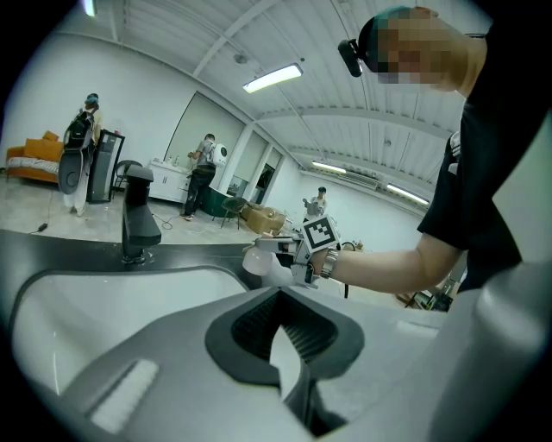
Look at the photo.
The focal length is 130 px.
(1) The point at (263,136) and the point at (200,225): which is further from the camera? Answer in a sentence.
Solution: The point at (263,136) is the farther one.
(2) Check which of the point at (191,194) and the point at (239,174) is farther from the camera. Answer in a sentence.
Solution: The point at (239,174) lies farther out.
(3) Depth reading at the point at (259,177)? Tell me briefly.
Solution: Maybe 409 centimetres.
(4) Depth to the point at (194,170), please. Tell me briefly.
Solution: Close to 201 centimetres.
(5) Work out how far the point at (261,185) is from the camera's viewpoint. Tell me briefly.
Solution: Estimated at 451 centimetres.
